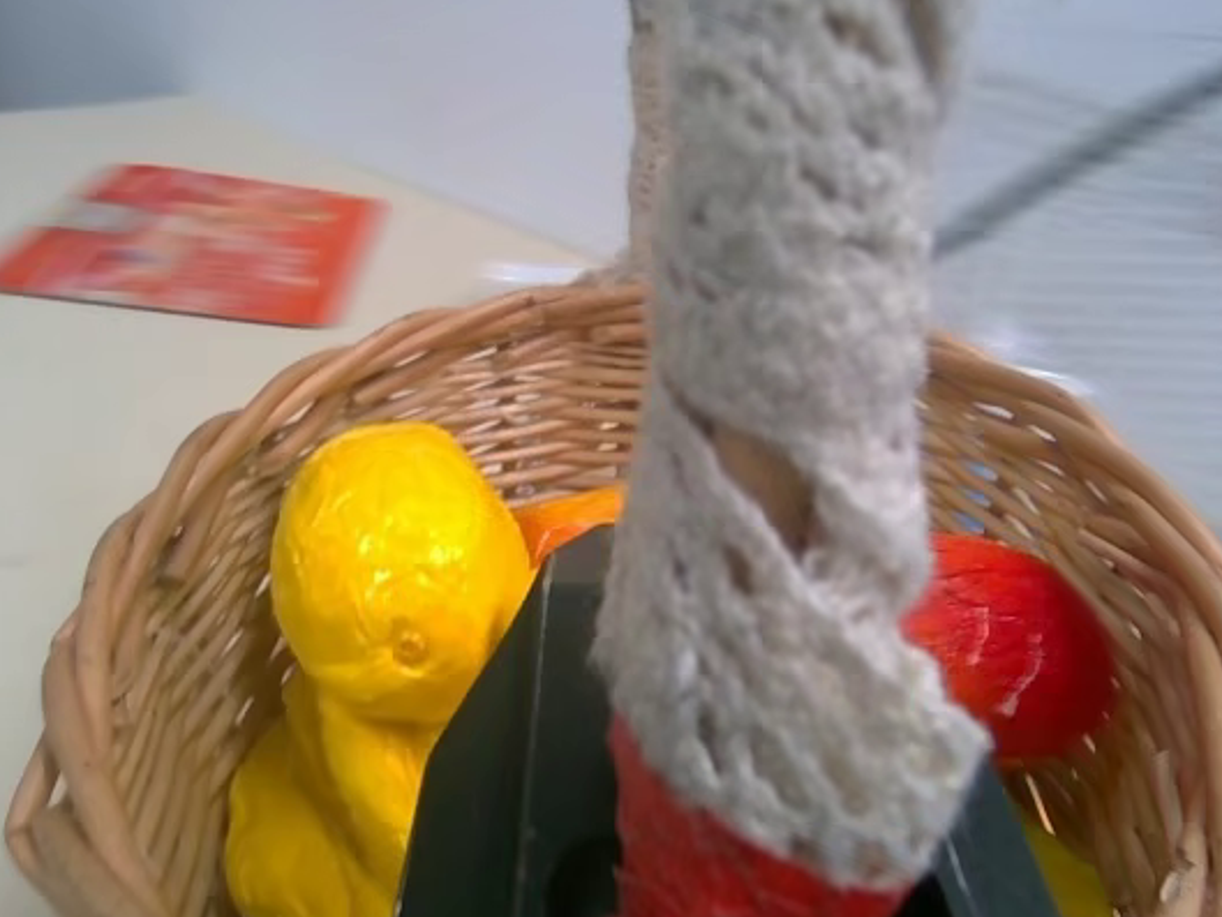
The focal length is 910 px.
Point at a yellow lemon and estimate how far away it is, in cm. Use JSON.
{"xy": [400, 571], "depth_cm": 15.6}
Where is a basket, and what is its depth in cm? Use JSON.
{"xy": [546, 437], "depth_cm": 24.7}
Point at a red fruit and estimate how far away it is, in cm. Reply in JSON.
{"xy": [1017, 640], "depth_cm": 17.3}
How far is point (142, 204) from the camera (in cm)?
56.3
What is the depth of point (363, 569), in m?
0.153
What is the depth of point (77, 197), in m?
0.560
